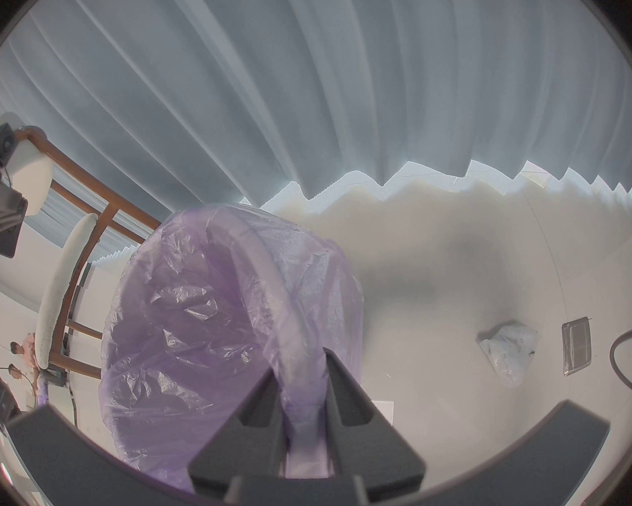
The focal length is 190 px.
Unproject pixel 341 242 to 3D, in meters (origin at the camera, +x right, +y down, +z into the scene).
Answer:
(0.068, -0.028, 0.497)

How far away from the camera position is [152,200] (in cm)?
62.6

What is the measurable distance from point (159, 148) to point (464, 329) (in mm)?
892

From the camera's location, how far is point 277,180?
1.975 feet

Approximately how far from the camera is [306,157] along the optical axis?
1.503ft

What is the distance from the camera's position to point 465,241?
1.251 ft

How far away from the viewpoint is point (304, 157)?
1.492ft

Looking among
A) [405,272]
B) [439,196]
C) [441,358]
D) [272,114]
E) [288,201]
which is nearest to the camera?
[441,358]

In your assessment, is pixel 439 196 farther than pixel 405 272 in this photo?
Yes

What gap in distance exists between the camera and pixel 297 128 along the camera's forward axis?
15.33 inches

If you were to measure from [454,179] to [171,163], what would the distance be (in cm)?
85.6

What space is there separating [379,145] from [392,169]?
0.351ft

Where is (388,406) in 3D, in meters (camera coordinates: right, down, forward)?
(0.143, 0.293, 0.283)

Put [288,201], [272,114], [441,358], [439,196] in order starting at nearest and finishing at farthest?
[441,358] < [272,114] < [439,196] < [288,201]

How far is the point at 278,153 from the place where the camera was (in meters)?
0.52

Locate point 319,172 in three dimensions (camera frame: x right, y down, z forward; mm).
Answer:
(10, -229, 511)

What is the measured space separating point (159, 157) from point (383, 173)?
652mm

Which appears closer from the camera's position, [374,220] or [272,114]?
[272,114]

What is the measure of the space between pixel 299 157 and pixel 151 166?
0.56m

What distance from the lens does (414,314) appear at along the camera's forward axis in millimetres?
354

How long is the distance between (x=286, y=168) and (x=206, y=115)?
0.915 ft

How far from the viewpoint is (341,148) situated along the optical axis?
49.4 cm

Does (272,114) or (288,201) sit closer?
(272,114)
